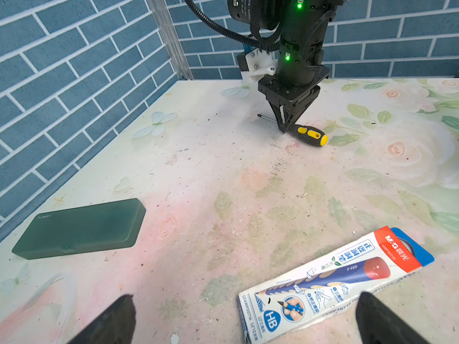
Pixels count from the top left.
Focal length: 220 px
Q1. The box at (334,284) closer than 300mm to the fingertips?
A1. yes

